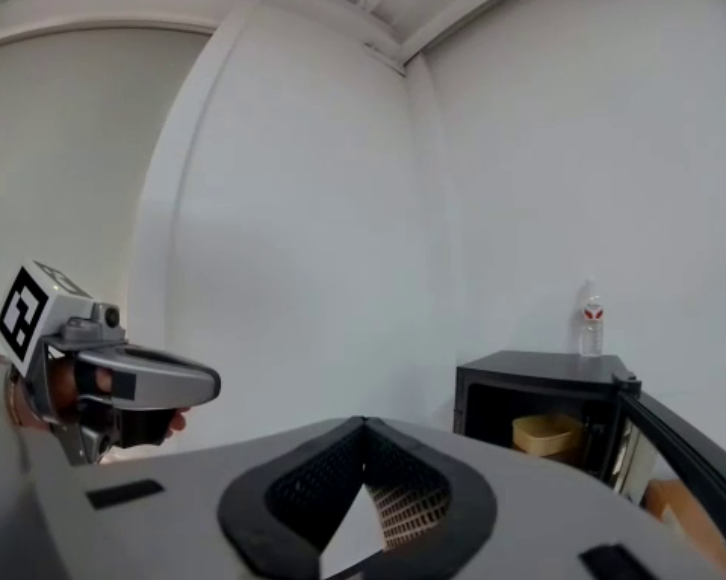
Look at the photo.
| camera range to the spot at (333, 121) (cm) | 80 |
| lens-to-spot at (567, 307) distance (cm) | 57 |
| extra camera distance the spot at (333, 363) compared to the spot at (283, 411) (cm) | 11 |
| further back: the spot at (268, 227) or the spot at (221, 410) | spot at (268, 227) |
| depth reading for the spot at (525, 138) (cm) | 68 |
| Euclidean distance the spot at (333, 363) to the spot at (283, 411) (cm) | 21 |
